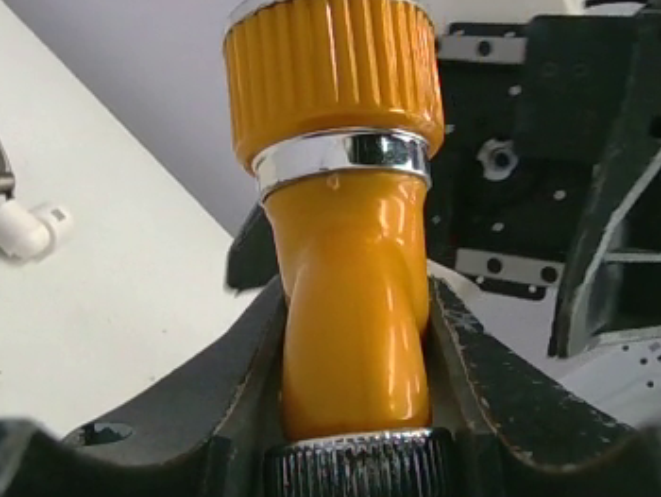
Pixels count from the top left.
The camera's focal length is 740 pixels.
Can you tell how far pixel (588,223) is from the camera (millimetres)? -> 198 millimetres.
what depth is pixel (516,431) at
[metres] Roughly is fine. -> 0.07 metres.
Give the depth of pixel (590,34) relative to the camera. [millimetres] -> 240 millimetres.
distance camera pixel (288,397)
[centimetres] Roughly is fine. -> 11 centimetres.
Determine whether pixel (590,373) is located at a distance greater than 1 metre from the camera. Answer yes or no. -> No.
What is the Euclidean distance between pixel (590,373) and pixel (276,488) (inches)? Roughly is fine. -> 21 inches.
